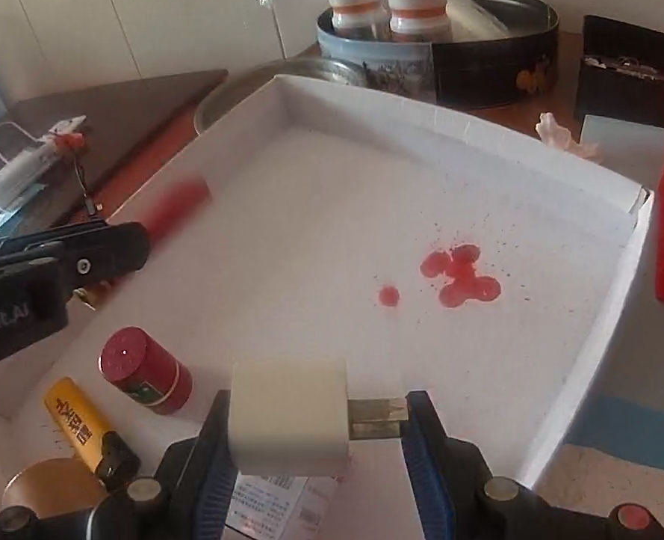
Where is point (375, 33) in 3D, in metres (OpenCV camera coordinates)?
(0.041, -0.221, 0.389)

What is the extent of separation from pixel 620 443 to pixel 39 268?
0.229m

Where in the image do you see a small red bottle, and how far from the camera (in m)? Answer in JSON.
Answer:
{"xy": [148, 369], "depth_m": 0.184}

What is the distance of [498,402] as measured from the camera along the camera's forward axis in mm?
177

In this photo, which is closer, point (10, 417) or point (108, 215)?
point (10, 417)

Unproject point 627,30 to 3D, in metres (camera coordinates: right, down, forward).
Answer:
(0.325, -0.264, 0.378)

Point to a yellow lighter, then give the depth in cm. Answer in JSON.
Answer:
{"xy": [87, 434], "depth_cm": 19.5}

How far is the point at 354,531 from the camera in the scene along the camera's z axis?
0.528ft

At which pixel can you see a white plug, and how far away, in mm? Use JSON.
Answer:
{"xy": [290, 417], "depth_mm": 103}

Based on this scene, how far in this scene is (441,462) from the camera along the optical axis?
8.7 centimetres

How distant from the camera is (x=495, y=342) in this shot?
19.2 cm

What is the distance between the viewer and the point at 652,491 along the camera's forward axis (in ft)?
0.486

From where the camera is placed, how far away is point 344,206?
10.32 inches

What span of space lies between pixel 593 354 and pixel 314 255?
14.8 cm

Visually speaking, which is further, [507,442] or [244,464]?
[507,442]

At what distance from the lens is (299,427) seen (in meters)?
0.102

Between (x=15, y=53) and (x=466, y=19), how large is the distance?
1285 millimetres

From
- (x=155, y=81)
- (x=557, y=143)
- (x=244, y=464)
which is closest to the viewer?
(x=244, y=464)

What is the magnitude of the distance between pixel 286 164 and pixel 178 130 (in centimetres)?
44.4

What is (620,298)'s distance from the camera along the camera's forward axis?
0.155 meters
